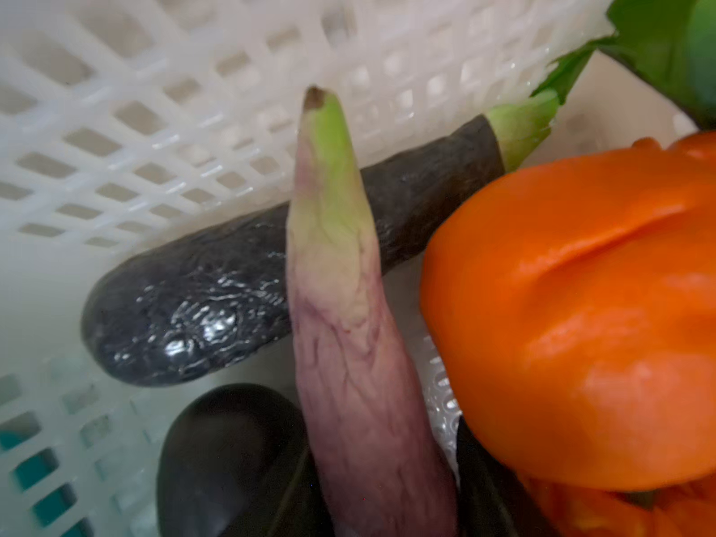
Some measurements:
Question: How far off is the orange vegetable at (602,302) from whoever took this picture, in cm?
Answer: 4.6 centimetres

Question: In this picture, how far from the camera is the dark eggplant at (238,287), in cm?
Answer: 8.4 centimetres

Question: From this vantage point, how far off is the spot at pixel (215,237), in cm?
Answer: 8.7 centimetres

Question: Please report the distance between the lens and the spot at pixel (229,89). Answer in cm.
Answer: 6.3 centimetres

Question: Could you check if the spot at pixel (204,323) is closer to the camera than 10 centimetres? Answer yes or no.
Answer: Yes

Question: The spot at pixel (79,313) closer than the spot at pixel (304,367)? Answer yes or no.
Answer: No

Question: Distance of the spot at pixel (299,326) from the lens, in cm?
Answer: 6.3 centimetres

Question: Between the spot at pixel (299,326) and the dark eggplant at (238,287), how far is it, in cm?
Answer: 3.0 centimetres

